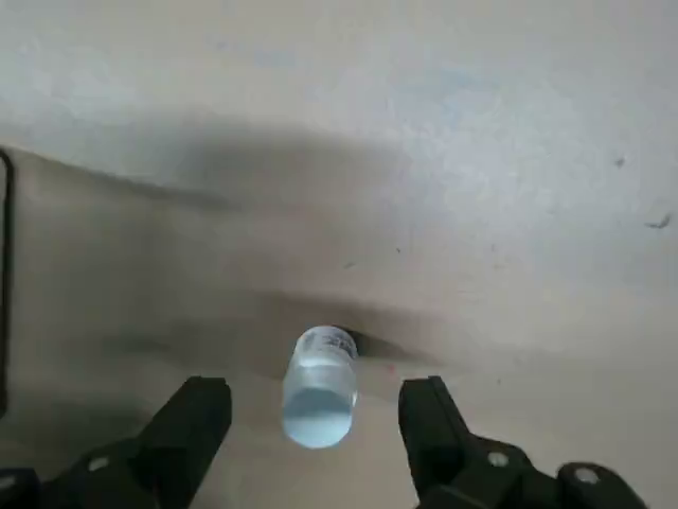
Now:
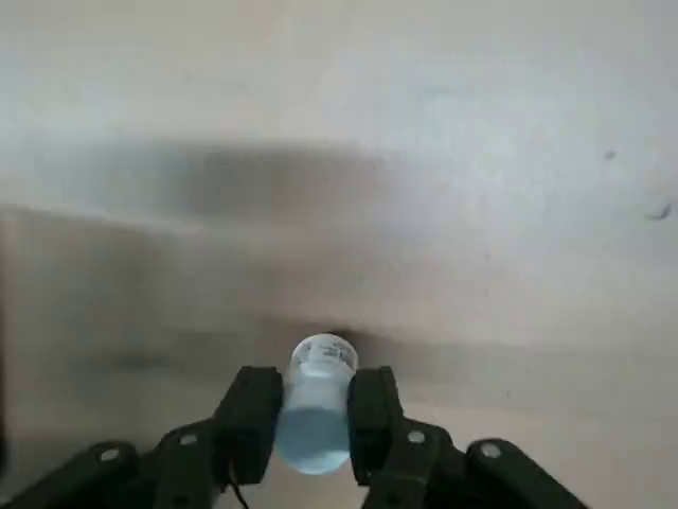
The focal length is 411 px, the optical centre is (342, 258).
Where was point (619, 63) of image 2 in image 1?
[634, 74]
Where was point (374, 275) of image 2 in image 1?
[381, 260]
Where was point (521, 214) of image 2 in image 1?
[527, 213]
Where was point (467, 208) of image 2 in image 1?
[476, 203]
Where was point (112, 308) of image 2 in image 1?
[123, 272]
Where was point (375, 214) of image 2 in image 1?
[387, 202]
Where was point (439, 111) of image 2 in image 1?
[457, 107]
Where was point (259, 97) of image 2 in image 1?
[284, 77]
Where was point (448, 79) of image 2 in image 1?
[469, 76]
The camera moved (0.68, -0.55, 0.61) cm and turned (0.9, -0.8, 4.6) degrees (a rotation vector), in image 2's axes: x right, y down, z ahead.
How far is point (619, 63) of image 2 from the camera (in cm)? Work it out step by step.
In image 1: (634, 74)
Lens distortion: small
With the camera's turn undone = (634, 74) rotated by (-0.9, 0.8, -4.6) degrees = (625, 57)
Disparity in x = 625 − 619 = 6 px, too small to triangulate
Depth by eye ≈ 17.2 cm
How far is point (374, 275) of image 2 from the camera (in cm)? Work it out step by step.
In image 1: (381, 260)
Lens distortion: small
With the camera's turn undone = (381, 260) rotated by (-0.9, 0.8, -4.6) degrees = (387, 263)
Disparity in x = 387 − 374 = 13 px
Pixels from centre = 387 − 342 = 45 px
Depth = (focal length × move right − pixels from centre × move ahead) ÷ disparity = (411 × 0.68 − 45 × 0.61) ÷ 13 = (279.48 − 27.45) ÷ 13 = 252.03 ÷ 13 = 19.4 cm
